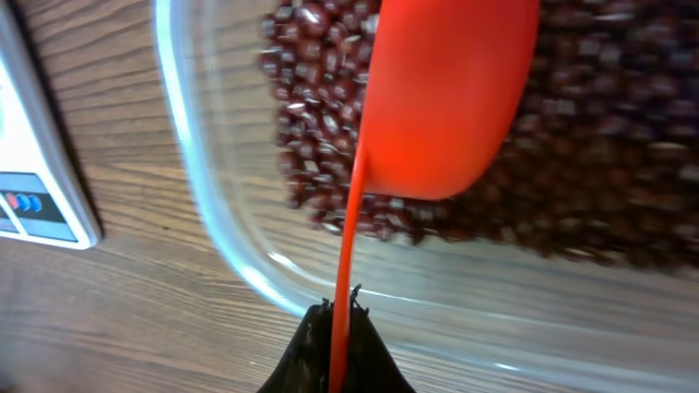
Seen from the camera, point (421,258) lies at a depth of seventeen centimetres.
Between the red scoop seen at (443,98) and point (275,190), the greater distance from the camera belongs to point (275,190).
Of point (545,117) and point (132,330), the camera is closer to point (545,117).
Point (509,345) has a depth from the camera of seventeen centimetres.
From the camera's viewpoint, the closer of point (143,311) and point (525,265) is point (525,265).
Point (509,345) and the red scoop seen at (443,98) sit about thirteen centimetres from each other.
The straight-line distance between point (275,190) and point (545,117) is thirteen centimetres.
